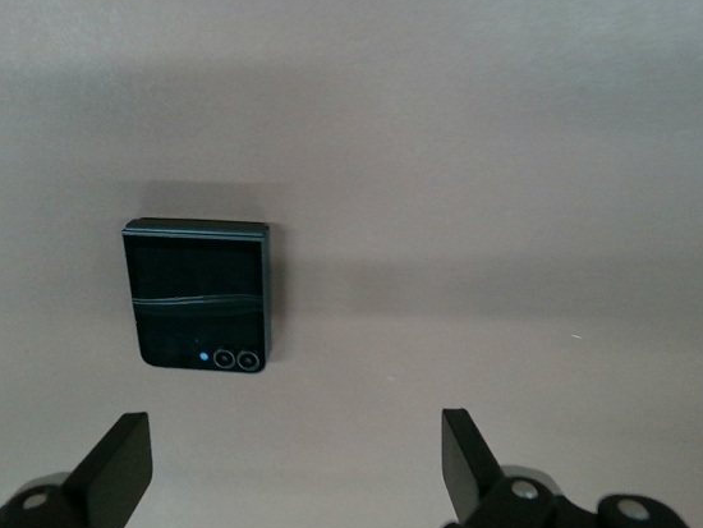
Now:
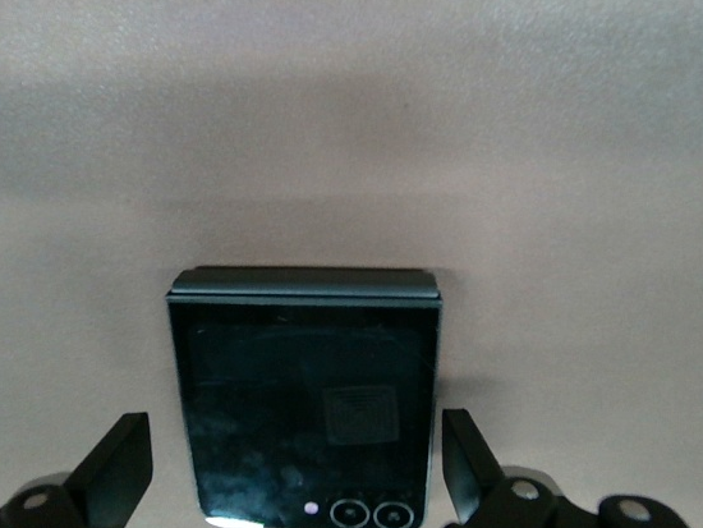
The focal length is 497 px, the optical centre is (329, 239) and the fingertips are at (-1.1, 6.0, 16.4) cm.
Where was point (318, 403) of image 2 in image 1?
[204, 292]
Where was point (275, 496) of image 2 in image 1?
[183, 348]
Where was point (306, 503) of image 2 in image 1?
[200, 352]
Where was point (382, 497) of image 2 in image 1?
[242, 349]
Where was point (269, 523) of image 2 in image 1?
[180, 365]
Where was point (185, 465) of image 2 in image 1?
[132, 330]
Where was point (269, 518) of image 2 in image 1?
[180, 362]
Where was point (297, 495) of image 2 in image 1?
[195, 348]
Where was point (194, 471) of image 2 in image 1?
[137, 333]
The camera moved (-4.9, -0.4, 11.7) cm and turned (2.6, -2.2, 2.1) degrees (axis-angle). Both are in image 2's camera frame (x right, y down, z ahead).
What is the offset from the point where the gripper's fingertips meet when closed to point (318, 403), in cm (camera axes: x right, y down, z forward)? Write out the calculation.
In image 1: (204, 292)
Lens distortion: small
With the camera's turn undone = (204, 292) rotated by (-2.6, 2.2, -2.1) degrees = (226, 319)
Shift in x = 226 - 318 = -92 px
Pixels from centre = 226 - 329 = -103 px
Depth = (focal length * move right - pixels from centre * move ahead) / shift = (497 * (-4.9) - (-103) * 11.7) / (-92) = (-2435.3 - (-1205.1)) / (-92) = -1230.2 / (-92) = 13.4 cm
Right of the camera = (x - centre x) * depth / focal length = (318 - 329) * 13.4 / 497 = -0.3 cm
Down from the camera = (y - centre y) * depth / focal length = (403 - 239) * 13.4 / 497 = 4.4 cm
Offset = (right, down, depth) - fingertips = (-0.3, 4.4, 13.4) - (-1.1, 6.0, 16.4) = (0.8, -1.6, -3.0) cm
Between the fingers? no
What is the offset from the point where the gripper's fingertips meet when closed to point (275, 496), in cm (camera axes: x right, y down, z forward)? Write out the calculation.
In image 1: (183, 348)
Lens distortion: small
With the camera's turn undone = (183, 348) rotated by (-2.6, 2.2, -2.1) degrees = (206, 376)
Shift in y = 376 - 496 = -120 px
Pixels from centre = 376 - 239 = 137 px
Depth = (focal length * move down - pixels from centre * move ahead) / shift = (497 * (-0.4) - 137 * 11.7) / (-120) = (-198.8 - 1602.9) / (-120) = -1801.7 / (-120) = 15.0 cm
Right of the camera = (x - centre x) * depth / focal length = (275 - 329) * 15.0 / 497 = -1.6 cm
Down from the camera = (y - centre y) * depth / focal length = (496 - 239) * 15.0 / 497 = 7.8 cm
Offset = (right, down, depth) - fingertips = (-1.6, 7.8, 15.0) - (-1.1, 6.0, 16.4) = (-0.5, 1.8, -1.4) cm
Between the fingers? maybe
